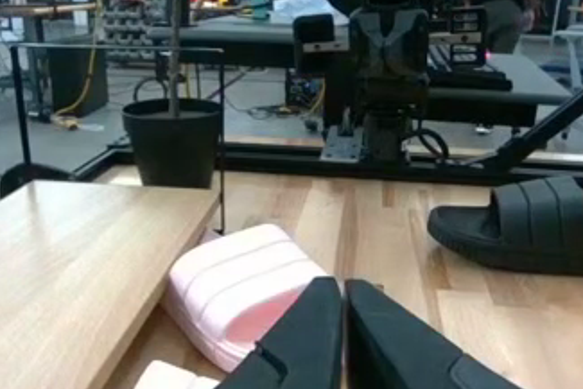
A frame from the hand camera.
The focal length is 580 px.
> how far left-right is the pink slides at (239, 285) relative to the hand
[inches] Answer in JSON. Positive means left.
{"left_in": 1.7}
> fingertips to the pink slides at (239, 285), forward component along the gripper's axis only? [inches] Answer in JSON.
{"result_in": 9.9}
